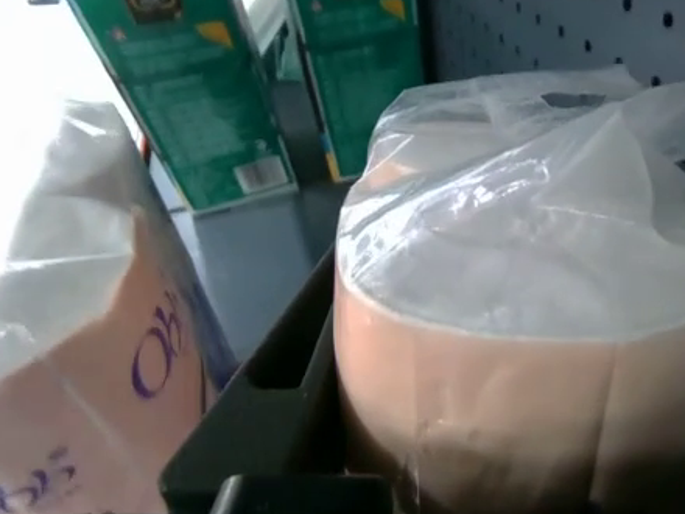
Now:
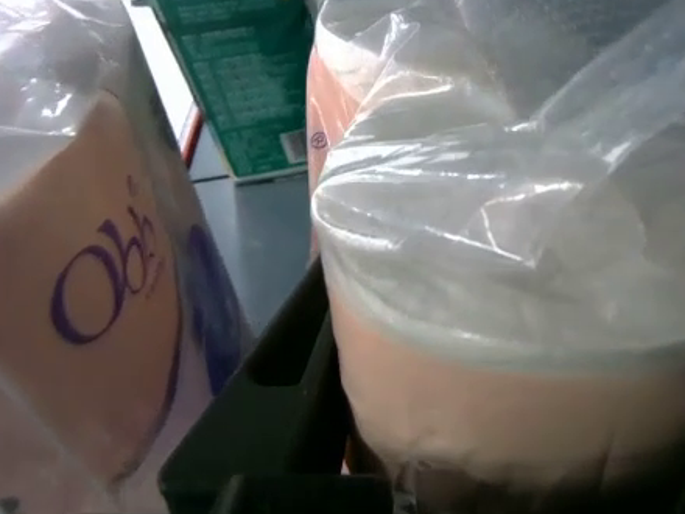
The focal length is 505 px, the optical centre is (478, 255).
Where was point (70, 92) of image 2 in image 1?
[115, 212]
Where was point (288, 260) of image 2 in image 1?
[257, 288]
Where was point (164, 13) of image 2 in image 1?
[114, 66]
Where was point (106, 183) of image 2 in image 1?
[151, 278]
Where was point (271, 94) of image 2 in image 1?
[223, 133]
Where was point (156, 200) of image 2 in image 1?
[173, 275]
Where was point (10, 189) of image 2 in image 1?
[107, 302]
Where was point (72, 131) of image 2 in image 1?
[129, 249]
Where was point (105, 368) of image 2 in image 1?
[164, 412]
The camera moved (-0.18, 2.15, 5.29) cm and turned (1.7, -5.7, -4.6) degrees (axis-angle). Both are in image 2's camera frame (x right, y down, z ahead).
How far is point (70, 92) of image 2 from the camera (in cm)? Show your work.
Match in image 1: (115, 212)
Lens distortion: too large to triangulate
Depth by eye ≈ 12.1 cm
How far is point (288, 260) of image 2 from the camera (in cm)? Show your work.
Match in image 1: (257, 288)
Lens distortion: small
Corrected for the turn = (257, 288) rotated by (-1.7, 5.7, 4.6) degrees = (312, 286)
Parallax in y = 286 - 260 = 26 px
Pixels from centre = 286 - 255 = 31 px
Depth = (focal length · move down - pixels from centre · move ahead) / parallax = (505 · 2.15 - 31 · 5.29) / 26 = (1085.75 - 163.99) / 26 = 921.76 / 26 = 35.5 cm
